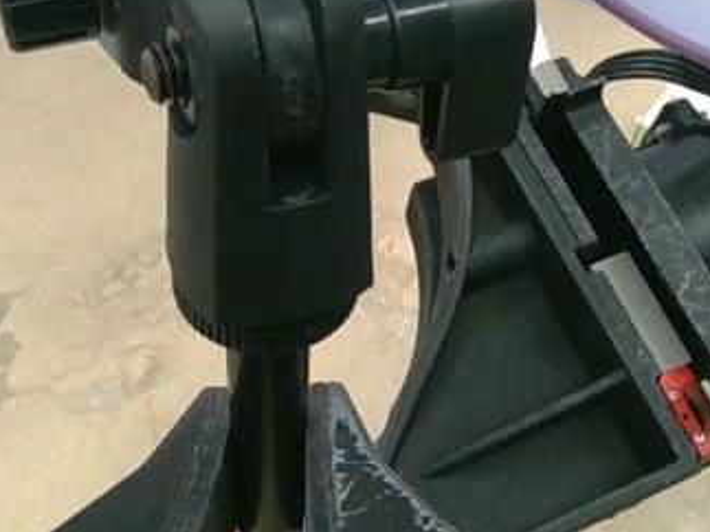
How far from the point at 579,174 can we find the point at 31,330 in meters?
0.30

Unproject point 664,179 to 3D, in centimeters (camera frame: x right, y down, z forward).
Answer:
(7.4, -2.1, 22.7)

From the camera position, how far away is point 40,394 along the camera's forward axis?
0.41 m

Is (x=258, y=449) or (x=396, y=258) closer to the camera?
(x=258, y=449)

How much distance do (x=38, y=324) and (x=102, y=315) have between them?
0.097ft

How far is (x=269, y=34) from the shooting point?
80 millimetres

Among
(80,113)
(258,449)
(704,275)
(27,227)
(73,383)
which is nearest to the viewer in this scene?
(258,449)

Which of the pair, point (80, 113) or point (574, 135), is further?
point (80, 113)

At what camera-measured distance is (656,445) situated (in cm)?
19.6

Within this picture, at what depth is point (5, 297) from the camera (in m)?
0.45

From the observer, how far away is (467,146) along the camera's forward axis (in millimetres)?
98

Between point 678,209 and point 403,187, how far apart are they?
32.6cm

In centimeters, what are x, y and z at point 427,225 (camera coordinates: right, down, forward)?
(1.9, -1.1, 25.6)

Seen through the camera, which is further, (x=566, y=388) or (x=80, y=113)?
(x=80, y=113)

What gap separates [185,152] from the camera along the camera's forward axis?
8.8 cm

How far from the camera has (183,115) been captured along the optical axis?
89mm

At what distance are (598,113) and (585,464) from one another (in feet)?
0.26

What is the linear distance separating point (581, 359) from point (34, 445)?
0.884ft

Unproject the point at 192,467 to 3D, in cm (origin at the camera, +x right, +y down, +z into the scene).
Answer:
(-1.8, 2.3, 10.6)

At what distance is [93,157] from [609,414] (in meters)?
0.39

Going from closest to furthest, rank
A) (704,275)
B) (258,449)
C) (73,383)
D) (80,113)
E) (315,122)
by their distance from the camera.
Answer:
1. (315,122)
2. (258,449)
3. (704,275)
4. (73,383)
5. (80,113)

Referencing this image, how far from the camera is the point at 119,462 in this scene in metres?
0.40

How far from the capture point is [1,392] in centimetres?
41.3
